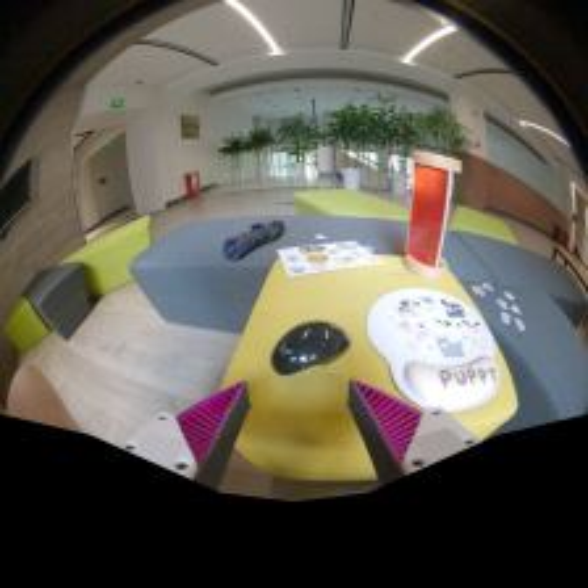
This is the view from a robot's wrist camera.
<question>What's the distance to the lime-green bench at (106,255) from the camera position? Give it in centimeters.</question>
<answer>114.2 centimeters.</answer>
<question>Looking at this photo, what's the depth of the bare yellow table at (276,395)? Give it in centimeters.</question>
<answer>23.9 centimeters.</answer>
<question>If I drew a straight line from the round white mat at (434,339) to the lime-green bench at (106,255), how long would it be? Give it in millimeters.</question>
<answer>1740 millimeters.</answer>
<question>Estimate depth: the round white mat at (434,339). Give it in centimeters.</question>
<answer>27.5 centimeters.</answer>
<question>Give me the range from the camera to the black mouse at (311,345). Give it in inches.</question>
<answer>10.2 inches.</answer>
